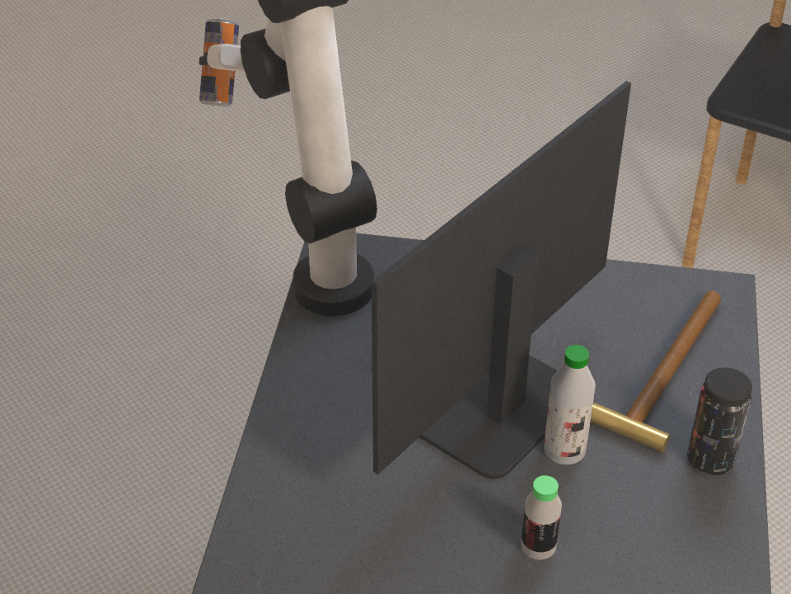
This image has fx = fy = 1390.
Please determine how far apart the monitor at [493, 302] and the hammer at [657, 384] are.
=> 0.31 m
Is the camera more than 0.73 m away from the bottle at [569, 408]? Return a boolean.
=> true
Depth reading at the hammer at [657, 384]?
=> 1.93 m
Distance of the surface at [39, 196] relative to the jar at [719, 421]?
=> 2.21 m
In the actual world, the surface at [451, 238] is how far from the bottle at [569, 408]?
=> 0.32 m
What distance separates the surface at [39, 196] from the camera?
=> 3.49 m
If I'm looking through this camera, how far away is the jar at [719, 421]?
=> 1.76 m
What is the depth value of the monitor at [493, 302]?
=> 1.76 m
